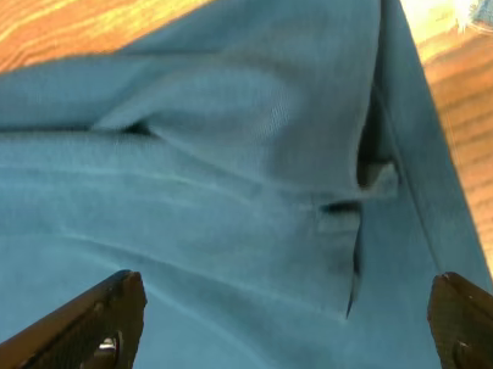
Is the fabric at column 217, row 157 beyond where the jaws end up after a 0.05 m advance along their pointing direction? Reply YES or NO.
YES
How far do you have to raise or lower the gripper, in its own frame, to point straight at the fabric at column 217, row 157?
down: 0.020 m
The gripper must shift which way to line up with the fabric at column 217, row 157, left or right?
left
